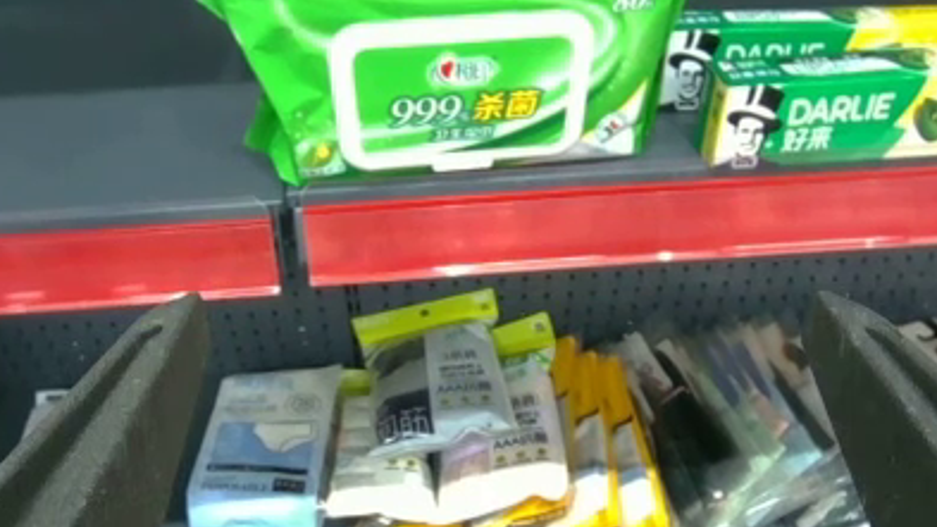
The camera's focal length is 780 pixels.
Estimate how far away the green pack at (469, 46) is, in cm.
33.6
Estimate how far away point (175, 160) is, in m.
0.411
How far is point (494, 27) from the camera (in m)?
0.323
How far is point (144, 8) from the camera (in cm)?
56.0
